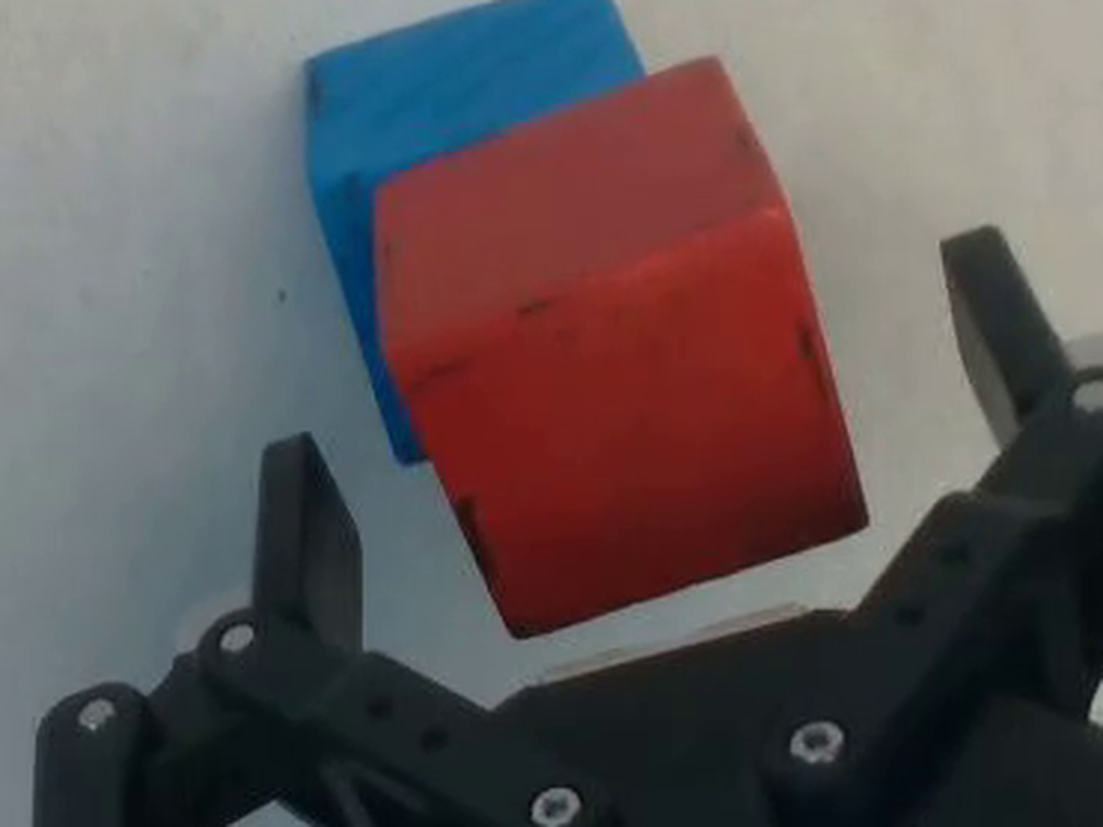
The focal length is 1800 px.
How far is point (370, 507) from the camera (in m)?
0.344
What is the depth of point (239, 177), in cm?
30.3
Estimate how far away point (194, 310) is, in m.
0.317
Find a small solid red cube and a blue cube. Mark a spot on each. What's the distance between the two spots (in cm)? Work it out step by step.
Small solid red cube: pixel (685, 426), depth ≈ 19.8 cm
Blue cube: pixel (414, 93), depth ≈ 26.5 cm
Gap in the image plane ≈ 6.4 cm
Depth gap = 26.5 − 19.8 = 6.7 cm
Distance = √(gap in the image plane² + depth gap²) = √(6.4² + 6.7²) = 9.3 cm
